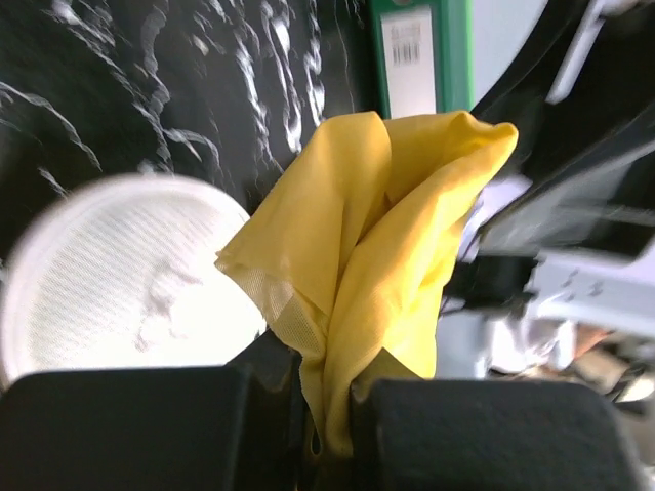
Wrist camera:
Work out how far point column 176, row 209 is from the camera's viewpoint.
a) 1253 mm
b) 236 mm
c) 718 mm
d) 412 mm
b
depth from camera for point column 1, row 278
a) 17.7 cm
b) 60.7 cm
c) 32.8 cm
a
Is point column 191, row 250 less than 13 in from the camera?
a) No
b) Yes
b
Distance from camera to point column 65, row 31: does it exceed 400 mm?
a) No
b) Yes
a
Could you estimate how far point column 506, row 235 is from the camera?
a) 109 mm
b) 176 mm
b
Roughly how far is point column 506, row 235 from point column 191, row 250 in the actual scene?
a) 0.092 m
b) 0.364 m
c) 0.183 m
c
